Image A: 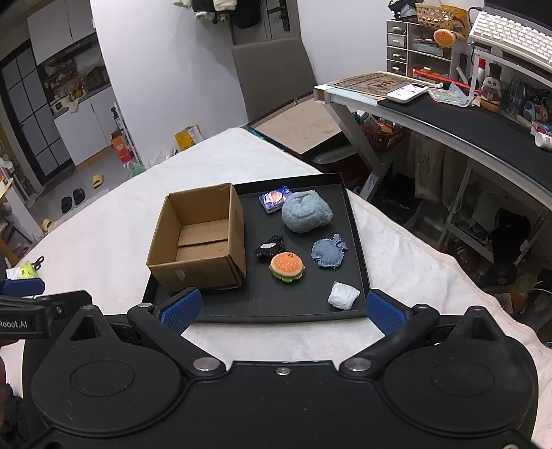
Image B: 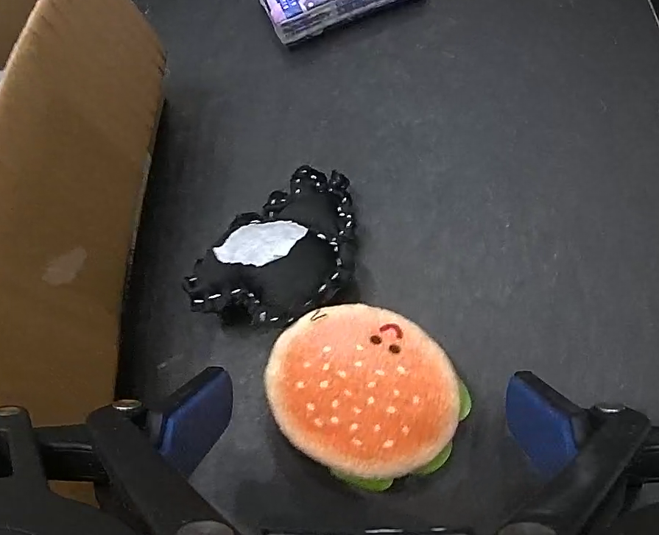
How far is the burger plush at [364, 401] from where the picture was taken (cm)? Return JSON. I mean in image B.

{"estimate_cm": 13.6}

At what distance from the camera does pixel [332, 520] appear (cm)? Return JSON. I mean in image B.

{"estimate_cm": 15.6}

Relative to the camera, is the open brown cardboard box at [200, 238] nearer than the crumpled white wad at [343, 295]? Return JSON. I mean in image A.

{"estimate": false}

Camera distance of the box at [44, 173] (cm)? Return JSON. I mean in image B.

{"estimate_cm": 14.0}

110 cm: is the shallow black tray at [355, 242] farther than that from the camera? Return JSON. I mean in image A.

{"estimate": false}

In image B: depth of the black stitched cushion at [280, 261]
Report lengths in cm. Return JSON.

{"estimate_cm": 16.8}

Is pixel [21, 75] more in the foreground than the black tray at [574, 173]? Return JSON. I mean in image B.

{"estimate": true}

